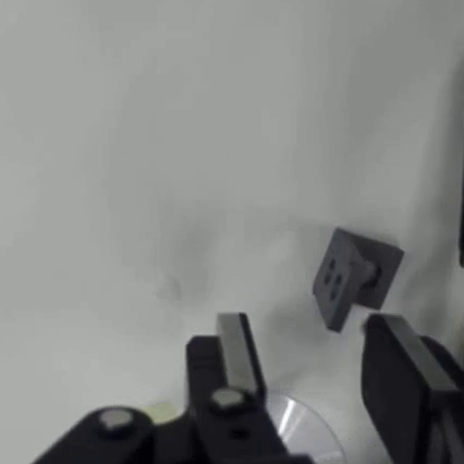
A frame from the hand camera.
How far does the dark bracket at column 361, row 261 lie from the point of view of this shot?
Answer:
About 16.6 centimetres.
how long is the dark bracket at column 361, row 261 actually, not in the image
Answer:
About 2.2 centimetres.
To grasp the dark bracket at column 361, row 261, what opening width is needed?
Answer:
About 1.6 centimetres.
